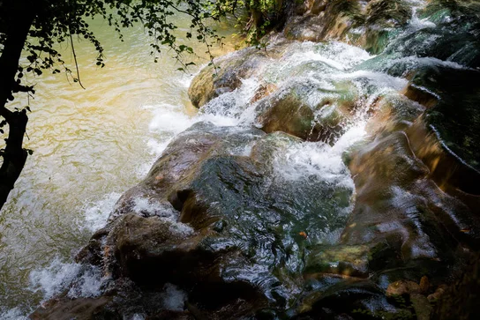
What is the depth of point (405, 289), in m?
2.695
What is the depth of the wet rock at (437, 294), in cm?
252.0
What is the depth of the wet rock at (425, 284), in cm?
271.5
